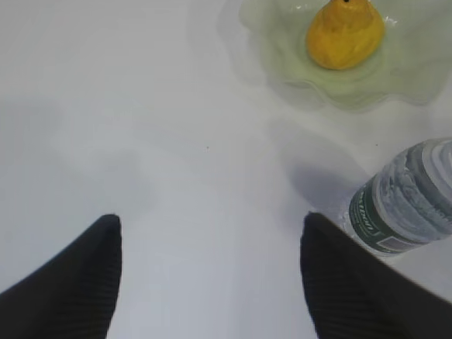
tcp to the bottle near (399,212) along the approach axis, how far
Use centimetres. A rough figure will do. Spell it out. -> Eleven centimetres
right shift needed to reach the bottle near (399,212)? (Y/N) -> Y
